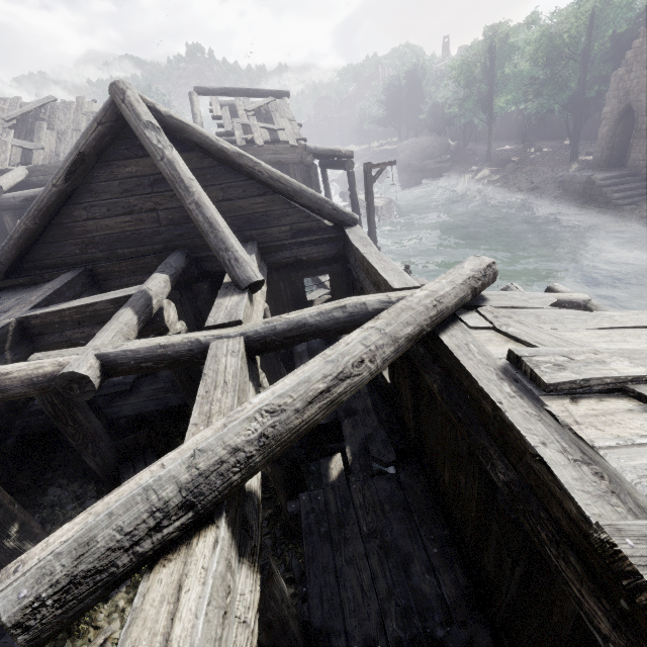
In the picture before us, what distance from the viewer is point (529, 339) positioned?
316 cm

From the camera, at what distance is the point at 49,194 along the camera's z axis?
664 centimetres

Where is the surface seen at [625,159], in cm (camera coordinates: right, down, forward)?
(2125, -1157, 2278)

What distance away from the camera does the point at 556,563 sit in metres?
2.06

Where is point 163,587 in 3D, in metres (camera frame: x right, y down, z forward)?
(-0.84, 1.39, 1.70)

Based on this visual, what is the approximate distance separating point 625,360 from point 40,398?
8409 millimetres

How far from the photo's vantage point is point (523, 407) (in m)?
2.47

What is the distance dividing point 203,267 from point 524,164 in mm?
35788

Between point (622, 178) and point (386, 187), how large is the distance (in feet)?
83.6

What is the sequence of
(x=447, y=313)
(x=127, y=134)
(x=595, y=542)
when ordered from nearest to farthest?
(x=595, y=542)
(x=447, y=313)
(x=127, y=134)

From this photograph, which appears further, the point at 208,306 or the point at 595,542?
the point at 208,306

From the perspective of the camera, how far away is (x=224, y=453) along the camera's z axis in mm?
2031

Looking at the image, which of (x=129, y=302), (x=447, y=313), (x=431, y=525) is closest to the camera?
(x=447, y=313)

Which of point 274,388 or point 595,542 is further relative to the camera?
point 274,388

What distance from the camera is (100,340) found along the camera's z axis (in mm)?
4109

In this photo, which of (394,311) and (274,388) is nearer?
(274,388)

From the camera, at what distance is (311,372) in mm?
2506

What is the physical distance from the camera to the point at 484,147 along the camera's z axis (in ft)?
151

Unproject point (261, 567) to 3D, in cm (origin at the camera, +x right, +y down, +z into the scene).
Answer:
(-49, 191, 254)

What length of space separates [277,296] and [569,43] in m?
34.2

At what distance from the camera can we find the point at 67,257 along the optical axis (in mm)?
7492

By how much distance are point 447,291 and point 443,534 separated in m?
3.47

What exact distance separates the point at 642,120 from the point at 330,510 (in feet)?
97.6
